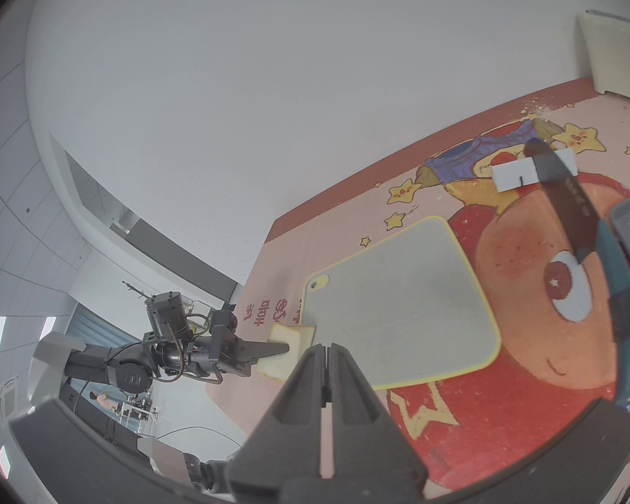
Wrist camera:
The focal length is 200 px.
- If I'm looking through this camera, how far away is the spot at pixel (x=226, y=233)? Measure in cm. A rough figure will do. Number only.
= 83
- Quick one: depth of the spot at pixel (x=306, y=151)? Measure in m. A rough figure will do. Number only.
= 0.48
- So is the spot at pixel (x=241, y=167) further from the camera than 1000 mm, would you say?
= no
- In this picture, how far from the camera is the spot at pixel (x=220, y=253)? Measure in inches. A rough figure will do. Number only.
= 38
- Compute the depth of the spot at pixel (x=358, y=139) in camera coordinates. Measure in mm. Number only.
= 423
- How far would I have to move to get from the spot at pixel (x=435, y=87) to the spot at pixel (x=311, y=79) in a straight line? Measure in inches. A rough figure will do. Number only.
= 11
